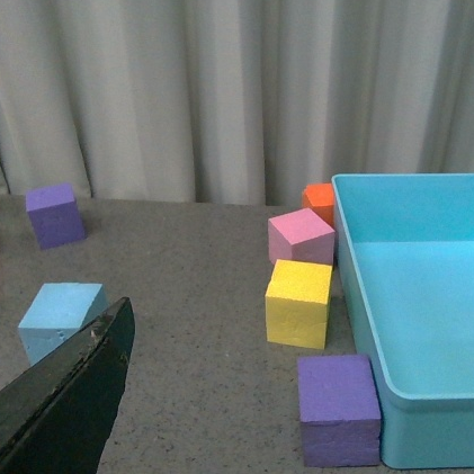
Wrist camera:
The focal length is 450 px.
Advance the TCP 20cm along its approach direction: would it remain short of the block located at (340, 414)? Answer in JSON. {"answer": false}
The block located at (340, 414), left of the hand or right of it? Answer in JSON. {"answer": "right"}
